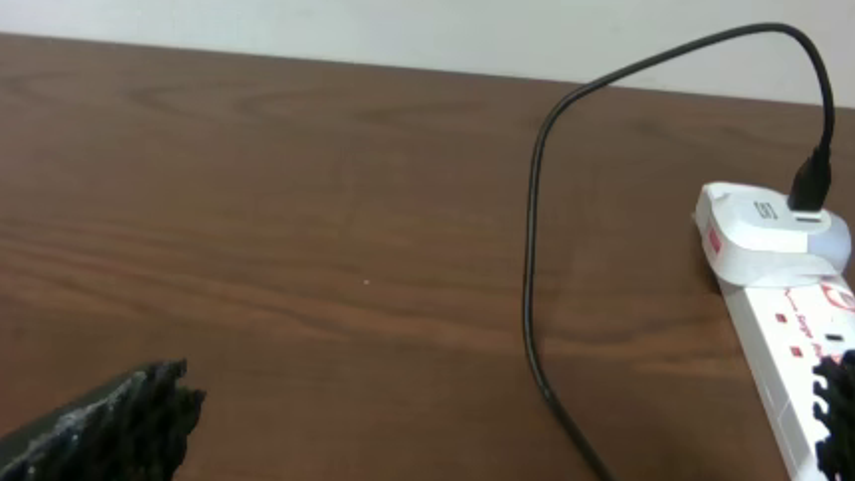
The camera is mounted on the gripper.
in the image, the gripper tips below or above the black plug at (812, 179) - below
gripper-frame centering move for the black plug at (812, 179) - 17 cm to the right, 7 cm down
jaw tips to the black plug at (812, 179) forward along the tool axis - 24 cm
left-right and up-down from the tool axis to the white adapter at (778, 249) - 14 cm to the right, 9 cm down
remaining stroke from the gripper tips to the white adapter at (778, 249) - 21 cm
